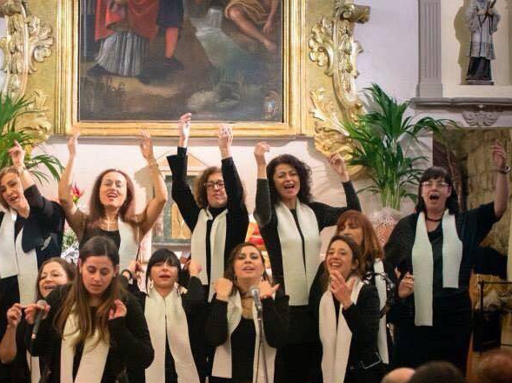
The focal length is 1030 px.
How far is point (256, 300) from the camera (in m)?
6.551
